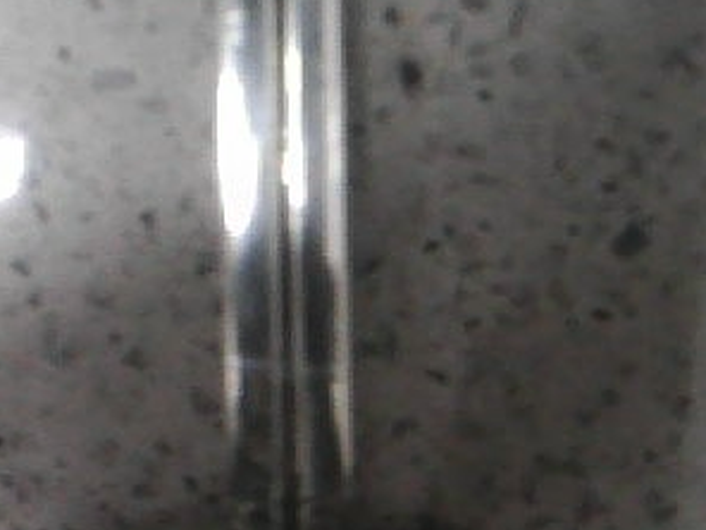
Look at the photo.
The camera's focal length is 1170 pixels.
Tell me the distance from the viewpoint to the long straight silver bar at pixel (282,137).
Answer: It's roughly 10.8 cm from the lens.
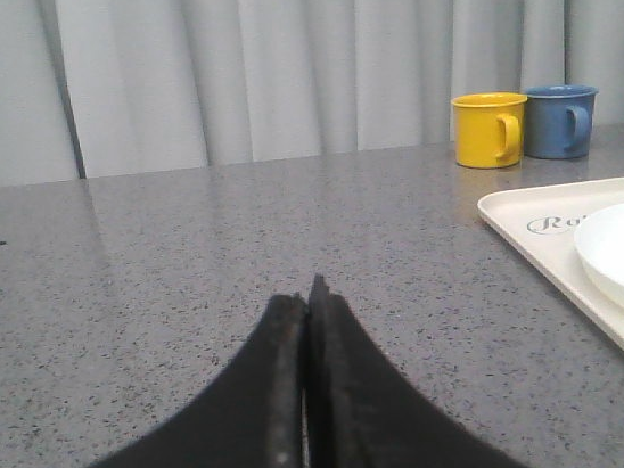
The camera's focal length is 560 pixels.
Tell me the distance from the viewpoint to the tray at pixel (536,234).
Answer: It's roughly 40.9 cm from the lens.
